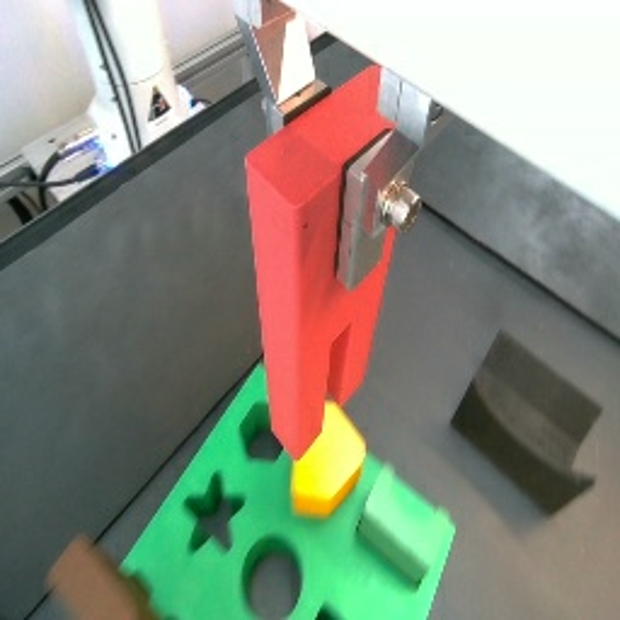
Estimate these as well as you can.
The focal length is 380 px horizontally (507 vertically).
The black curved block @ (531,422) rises 6.7 centimeters from the table.
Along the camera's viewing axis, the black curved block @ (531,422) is 43.6 centimeters out.
